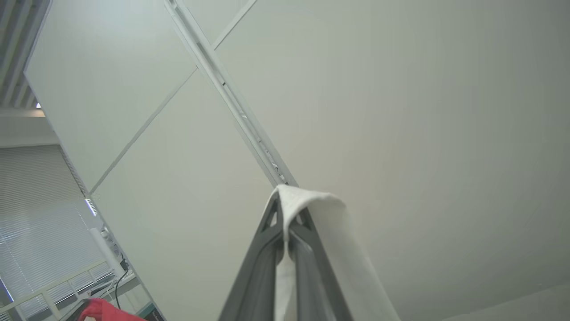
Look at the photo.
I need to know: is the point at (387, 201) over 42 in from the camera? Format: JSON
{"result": false}
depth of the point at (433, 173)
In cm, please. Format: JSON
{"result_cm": 43.8}
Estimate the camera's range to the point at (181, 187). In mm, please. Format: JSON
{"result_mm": 668}
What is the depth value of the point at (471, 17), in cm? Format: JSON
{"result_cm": 35.7}
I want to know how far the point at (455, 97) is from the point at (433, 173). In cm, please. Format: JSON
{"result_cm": 14.6}
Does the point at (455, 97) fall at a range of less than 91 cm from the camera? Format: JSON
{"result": true}
